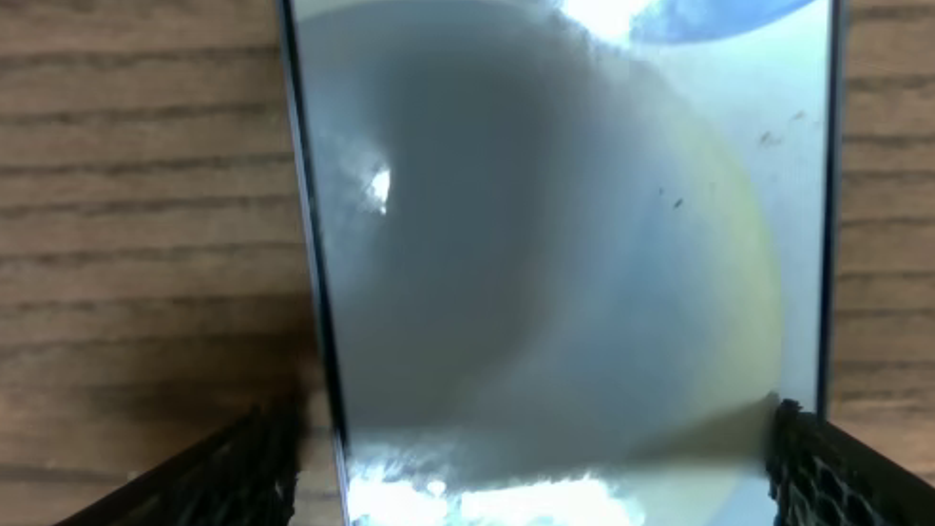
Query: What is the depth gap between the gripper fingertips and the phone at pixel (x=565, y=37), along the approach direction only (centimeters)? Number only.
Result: 1.4
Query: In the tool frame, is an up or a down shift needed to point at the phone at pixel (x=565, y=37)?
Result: up
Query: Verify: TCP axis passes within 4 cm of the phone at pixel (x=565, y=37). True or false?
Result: false
